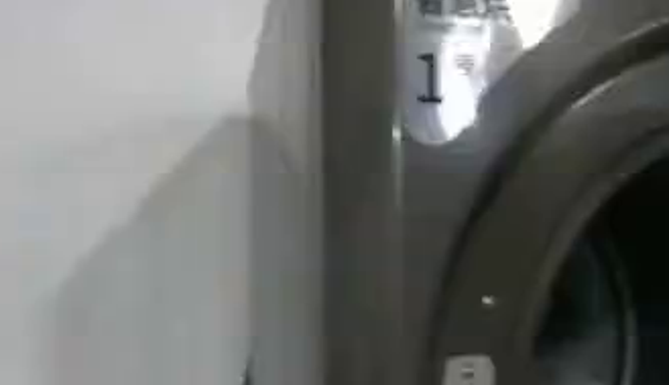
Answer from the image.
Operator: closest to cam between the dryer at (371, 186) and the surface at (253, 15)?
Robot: dryer at (371, 186)
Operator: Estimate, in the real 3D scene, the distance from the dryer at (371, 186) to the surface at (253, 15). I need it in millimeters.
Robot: 862
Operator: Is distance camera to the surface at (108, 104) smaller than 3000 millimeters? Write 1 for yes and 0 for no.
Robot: 1
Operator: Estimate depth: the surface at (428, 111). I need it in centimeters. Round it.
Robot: 43
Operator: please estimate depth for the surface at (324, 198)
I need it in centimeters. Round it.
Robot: 43
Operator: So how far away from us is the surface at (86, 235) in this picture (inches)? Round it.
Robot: 43
